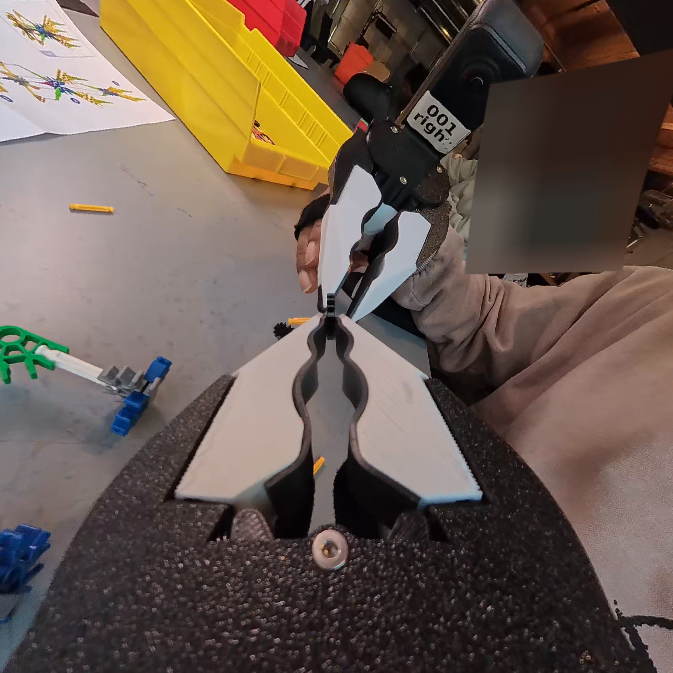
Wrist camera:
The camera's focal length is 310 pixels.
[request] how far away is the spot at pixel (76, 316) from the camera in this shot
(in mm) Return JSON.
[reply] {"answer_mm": 168}
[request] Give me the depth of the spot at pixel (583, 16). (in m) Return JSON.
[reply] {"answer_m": 4.305}
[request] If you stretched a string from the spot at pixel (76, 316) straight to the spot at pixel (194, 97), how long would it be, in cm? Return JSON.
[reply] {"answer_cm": 32.6}
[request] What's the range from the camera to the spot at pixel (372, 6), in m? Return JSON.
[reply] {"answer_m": 5.013}
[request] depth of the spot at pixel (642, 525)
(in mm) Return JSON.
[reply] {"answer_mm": 182}
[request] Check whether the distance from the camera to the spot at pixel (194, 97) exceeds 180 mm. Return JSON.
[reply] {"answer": true}
